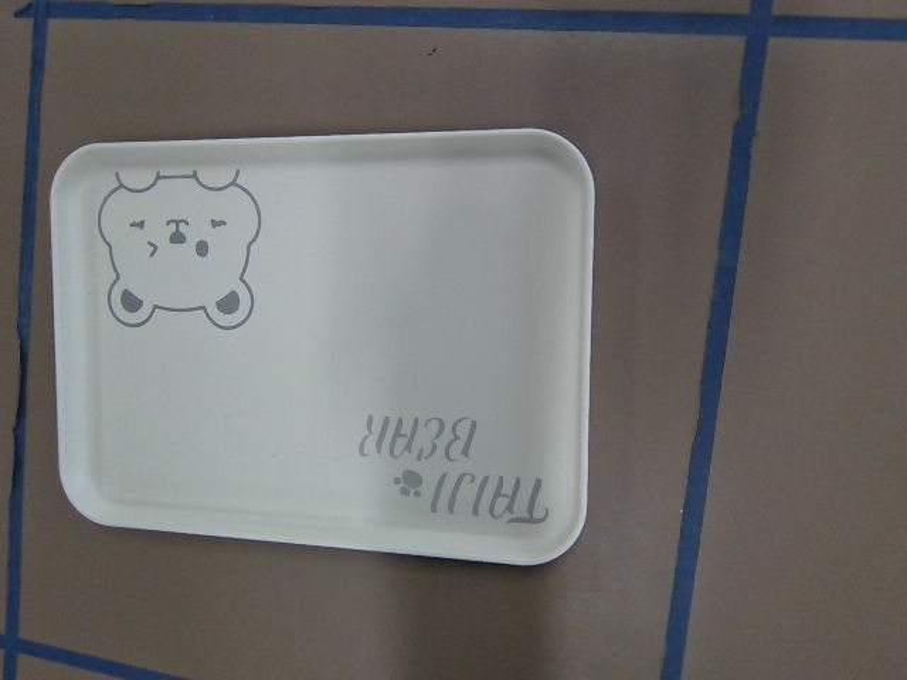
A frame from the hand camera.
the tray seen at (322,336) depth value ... 364 millimetres
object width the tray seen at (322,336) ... 308 millimetres
